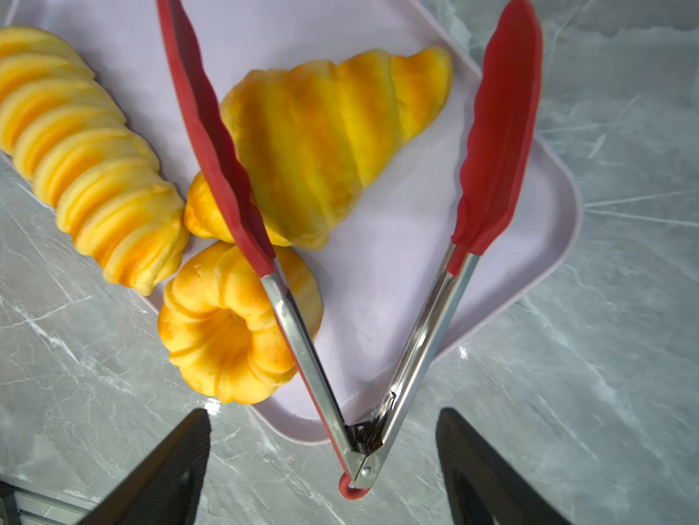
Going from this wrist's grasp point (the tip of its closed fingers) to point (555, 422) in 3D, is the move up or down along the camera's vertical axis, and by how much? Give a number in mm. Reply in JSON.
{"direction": "down", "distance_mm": 42}

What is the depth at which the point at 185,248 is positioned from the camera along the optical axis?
175 mm

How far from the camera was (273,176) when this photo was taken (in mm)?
120

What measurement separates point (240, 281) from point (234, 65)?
0.370ft

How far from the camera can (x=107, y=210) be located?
0.141 metres

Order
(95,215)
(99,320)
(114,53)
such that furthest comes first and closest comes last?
(99,320)
(114,53)
(95,215)

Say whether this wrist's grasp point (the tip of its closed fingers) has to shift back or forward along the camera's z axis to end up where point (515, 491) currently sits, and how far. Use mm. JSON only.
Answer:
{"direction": "back", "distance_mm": 29}

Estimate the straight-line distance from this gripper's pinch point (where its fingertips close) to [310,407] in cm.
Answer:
12.4

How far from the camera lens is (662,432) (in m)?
0.187

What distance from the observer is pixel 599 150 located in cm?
15.4

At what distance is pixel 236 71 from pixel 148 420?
256 millimetres

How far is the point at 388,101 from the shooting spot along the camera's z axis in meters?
0.124

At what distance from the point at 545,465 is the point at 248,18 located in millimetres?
303

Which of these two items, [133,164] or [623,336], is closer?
[133,164]

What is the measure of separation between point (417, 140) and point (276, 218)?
85mm

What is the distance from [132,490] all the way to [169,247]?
121mm

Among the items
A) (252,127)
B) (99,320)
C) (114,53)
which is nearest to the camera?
(252,127)

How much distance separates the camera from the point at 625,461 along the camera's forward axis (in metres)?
0.194

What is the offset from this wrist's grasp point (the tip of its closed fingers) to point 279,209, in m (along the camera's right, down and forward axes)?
(-0.023, -0.070, 0.029)

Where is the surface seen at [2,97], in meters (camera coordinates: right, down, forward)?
(-0.179, -0.079, 0.133)

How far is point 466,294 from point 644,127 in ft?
0.353

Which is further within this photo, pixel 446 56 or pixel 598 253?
pixel 598 253

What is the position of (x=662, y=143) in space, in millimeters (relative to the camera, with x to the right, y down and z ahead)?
(146, -52, 151)

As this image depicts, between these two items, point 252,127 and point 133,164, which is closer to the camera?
point 252,127

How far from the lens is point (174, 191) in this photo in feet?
0.536

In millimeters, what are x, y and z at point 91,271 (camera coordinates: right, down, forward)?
(-193, 6, 202)

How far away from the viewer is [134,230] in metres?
0.146
